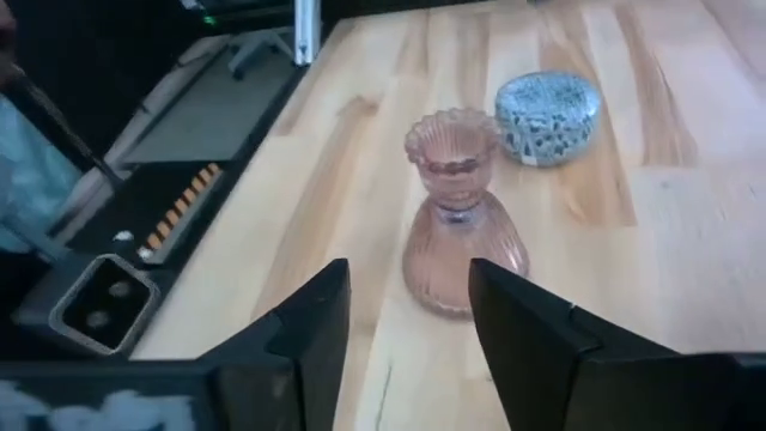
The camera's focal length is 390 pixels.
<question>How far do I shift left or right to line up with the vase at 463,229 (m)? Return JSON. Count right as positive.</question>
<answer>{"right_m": 0.029}</answer>
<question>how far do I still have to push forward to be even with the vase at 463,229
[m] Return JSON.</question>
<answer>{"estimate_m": 0.077}</answer>
